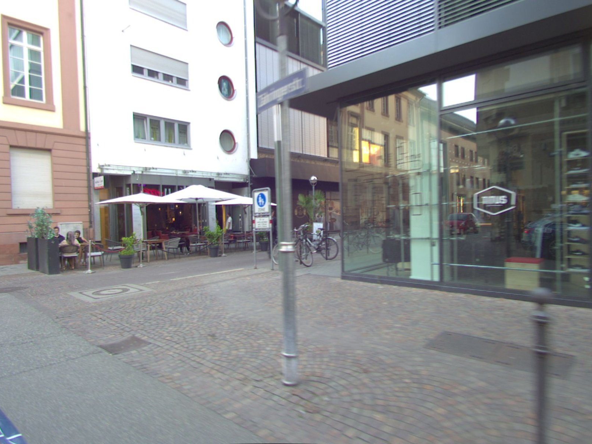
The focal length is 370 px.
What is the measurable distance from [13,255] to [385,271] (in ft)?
41.0

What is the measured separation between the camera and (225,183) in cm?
2123

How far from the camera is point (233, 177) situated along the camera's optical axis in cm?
2004

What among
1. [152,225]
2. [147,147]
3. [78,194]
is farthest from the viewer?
[152,225]

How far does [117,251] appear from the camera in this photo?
1343 cm

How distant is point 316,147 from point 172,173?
1121 cm

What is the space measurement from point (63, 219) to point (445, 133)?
13.5 meters

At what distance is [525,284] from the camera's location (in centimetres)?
600

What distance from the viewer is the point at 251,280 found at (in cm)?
833

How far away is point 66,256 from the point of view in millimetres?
10886

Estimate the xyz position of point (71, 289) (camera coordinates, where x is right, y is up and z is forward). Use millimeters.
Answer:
(-4936, -1435, 7887)

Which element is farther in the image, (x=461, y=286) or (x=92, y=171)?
(x=92, y=171)

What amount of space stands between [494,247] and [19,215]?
1454cm

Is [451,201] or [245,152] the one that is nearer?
[451,201]

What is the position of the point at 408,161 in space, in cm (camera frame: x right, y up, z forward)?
(211, 111, 706)

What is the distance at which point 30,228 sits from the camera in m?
11.1

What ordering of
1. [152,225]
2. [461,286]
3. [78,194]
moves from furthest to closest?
[152,225] → [78,194] → [461,286]

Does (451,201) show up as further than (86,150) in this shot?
No

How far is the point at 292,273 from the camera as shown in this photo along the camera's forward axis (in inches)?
355

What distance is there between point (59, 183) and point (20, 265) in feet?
10.5

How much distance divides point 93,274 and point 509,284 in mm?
10487

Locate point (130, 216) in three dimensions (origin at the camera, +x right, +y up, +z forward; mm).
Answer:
(-7483, 235, 16278)

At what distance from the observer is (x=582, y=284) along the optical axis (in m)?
5.44
